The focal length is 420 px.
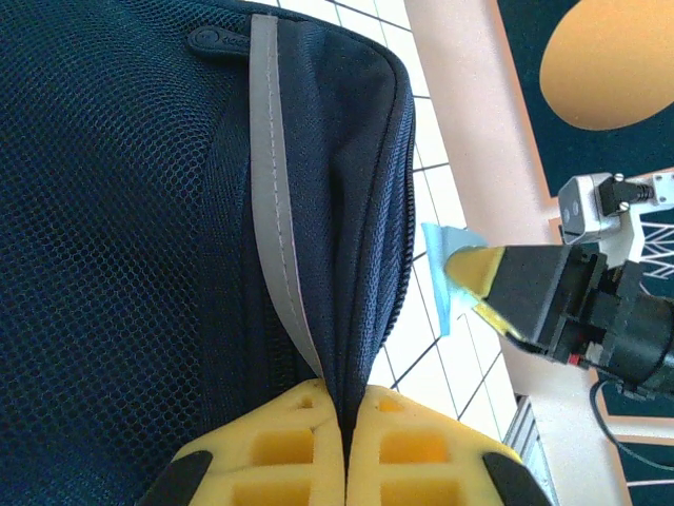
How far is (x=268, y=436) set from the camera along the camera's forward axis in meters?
0.071

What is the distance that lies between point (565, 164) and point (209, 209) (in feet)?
1.986

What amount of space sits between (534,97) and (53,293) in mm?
648

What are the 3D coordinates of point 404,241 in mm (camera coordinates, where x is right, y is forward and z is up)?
(17, 101, 3)

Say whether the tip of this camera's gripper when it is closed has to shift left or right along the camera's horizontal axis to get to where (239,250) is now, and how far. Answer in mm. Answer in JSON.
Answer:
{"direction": "left", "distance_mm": 29}

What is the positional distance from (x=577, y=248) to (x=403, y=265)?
18.6cm

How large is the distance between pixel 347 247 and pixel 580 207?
248mm

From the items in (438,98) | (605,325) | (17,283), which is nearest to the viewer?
(17,283)

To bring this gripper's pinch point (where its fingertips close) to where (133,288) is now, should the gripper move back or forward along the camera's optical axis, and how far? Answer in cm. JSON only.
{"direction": "forward", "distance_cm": 2.1}

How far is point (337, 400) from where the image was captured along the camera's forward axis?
0.267 feet

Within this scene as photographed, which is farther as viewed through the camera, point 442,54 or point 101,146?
point 442,54

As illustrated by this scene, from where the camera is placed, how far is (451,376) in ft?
1.659

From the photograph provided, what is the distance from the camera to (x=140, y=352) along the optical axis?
0.111m

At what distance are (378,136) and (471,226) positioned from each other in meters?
0.595

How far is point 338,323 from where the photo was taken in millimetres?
86

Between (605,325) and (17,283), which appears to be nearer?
(17,283)

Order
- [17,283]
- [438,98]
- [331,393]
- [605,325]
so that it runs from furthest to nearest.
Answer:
[438,98], [605,325], [17,283], [331,393]

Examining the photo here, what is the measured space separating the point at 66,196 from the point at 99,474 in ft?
0.242

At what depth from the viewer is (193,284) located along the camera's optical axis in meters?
0.119

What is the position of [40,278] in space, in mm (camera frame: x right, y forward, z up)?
(-77, 108, -6)

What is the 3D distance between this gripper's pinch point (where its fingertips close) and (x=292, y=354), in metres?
0.020

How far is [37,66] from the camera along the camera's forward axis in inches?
4.80

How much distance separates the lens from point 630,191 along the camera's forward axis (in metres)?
0.262

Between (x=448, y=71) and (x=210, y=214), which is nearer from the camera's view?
(x=210, y=214)

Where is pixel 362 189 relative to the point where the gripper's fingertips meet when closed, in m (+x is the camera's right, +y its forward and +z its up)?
(0.005, 0.003, 0.049)

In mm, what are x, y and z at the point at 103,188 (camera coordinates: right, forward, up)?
(-66, 119, 19)

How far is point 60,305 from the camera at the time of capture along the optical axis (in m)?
0.109
